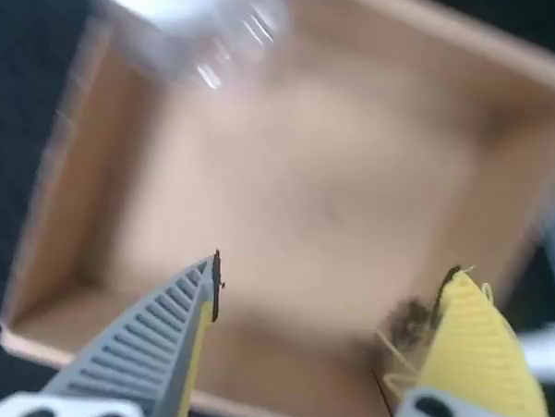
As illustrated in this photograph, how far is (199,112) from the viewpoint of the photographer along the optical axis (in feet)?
0.581

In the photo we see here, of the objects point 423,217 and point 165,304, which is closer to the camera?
point 165,304

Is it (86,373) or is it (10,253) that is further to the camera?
(10,253)

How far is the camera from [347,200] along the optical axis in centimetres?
18.7

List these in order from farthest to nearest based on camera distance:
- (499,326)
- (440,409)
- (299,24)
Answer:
(299,24) → (499,326) → (440,409)

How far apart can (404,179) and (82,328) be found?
0.144 metres

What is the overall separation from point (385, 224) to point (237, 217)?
0.218 ft

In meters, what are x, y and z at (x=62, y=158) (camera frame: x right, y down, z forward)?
(-0.075, -0.017, 0.143)

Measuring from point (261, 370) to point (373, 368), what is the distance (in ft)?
0.197

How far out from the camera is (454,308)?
0.350ft

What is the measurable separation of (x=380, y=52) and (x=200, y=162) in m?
0.086

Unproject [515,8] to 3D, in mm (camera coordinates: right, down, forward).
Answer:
(98, -82, 175)

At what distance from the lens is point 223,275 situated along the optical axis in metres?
0.194

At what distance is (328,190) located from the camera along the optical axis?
0.186m

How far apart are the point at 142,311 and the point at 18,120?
0.433 ft

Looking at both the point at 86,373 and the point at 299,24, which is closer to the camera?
the point at 86,373

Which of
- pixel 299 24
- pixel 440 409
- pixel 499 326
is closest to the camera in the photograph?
pixel 440 409

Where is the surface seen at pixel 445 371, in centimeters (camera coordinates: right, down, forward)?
(3.4, 3.3, 8.8)

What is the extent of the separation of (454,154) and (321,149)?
2.23 inches

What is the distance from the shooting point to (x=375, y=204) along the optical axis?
0.188 metres

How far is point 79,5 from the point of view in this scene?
0.561ft

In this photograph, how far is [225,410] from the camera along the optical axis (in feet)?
0.496

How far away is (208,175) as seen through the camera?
183 mm
